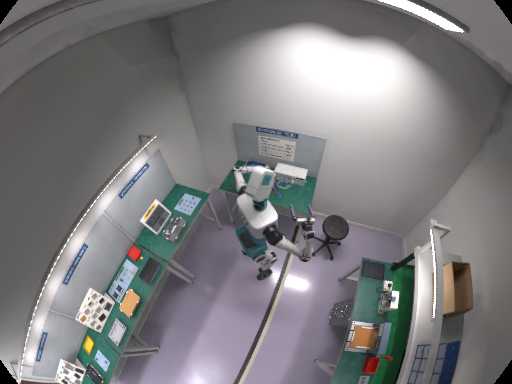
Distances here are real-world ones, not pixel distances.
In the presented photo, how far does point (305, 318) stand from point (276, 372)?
0.767 m

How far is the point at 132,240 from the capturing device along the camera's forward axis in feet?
5.368

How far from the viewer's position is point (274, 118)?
5.744ft

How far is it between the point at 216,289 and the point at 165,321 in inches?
33.63

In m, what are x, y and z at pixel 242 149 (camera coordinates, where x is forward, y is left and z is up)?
(2.218, 0.166, 0.522)

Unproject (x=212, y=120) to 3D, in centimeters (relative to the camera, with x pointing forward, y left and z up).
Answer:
(204.9, 52.0, 85.4)

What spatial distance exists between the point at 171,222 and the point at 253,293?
4.221 ft

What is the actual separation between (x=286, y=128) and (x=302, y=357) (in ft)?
8.431

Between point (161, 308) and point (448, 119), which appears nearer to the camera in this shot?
point (448, 119)

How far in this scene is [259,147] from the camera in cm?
209.2

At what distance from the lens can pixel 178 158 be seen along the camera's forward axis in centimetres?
212.6

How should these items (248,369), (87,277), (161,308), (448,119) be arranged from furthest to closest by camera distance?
(161,308) → (248,369) → (87,277) → (448,119)

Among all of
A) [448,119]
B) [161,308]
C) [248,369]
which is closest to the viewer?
[448,119]

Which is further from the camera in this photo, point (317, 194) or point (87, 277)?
point (317, 194)

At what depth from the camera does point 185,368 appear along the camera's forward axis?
136.6 centimetres

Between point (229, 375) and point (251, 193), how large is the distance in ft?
6.968

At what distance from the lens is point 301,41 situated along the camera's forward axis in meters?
1.082

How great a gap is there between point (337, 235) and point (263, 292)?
1.118m

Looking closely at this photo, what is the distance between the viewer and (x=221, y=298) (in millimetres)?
1998

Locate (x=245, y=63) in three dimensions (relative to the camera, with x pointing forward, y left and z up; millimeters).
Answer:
(1390, 95, 1166)

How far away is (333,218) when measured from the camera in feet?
6.596

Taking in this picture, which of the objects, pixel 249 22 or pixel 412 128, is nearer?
pixel 249 22

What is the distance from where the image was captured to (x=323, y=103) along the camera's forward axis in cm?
143.4
